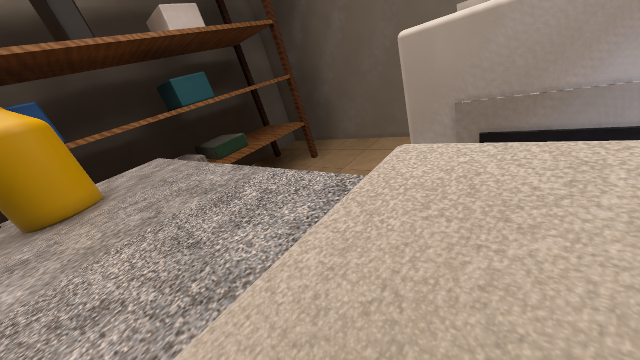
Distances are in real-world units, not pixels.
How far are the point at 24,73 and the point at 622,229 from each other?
256.0cm

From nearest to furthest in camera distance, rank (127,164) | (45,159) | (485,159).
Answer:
(485,159) < (45,159) < (127,164)

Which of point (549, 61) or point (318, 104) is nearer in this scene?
point (549, 61)

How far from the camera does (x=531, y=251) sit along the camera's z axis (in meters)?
0.128

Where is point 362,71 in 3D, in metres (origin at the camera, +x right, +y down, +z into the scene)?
(0.453, -1.158, 2.578)

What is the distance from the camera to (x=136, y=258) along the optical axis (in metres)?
0.344

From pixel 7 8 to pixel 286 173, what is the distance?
9.194 feet

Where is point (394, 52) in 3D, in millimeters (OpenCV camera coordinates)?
(705, -1206, 2286)

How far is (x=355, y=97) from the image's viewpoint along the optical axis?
278.5cm

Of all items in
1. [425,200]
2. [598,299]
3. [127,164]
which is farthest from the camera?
[127,164]

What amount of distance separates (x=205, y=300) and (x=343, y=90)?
2882 mm

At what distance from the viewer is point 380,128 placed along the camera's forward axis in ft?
9.120

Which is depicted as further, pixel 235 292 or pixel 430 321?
pixel 235 292

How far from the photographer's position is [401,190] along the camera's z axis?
0.215 metres

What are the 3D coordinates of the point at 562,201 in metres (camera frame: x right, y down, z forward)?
(0.153, 0.014, 0.152)

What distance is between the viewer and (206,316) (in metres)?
0.216

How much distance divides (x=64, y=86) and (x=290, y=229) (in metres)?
2.774

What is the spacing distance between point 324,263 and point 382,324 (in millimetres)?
55

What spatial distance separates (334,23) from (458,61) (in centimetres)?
229.9

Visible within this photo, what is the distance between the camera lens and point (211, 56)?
279.9 centimetres

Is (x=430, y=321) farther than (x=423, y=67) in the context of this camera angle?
No

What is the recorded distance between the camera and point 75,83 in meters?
2.019

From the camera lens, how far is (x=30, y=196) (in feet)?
1.890
